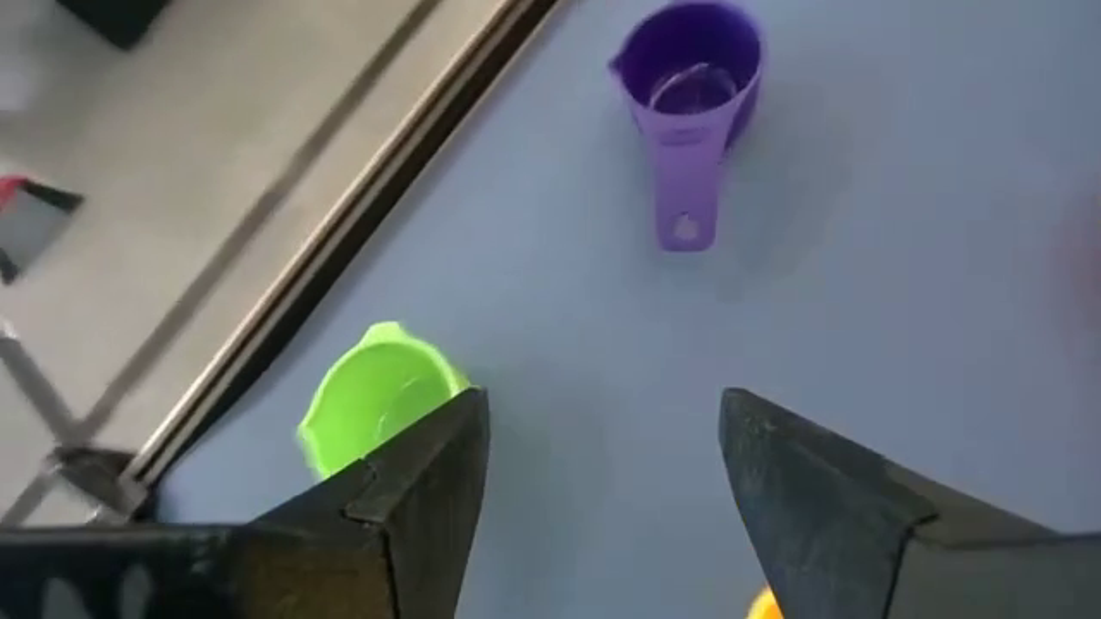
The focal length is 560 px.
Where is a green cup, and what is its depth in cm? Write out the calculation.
Pixel: (391, 380)
Edges: (300, 436), (433, 347)
Apparent span = √((433 - 300)² + (436 - 347)²) = 160 px
Real span ≈ 8.6 cm
Distance = focal length × real span / apparent span = 560 × 8.6 / 160 = 30.1 cm
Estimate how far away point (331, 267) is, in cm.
36.4
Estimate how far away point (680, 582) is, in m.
0.262
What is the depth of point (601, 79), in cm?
35.8
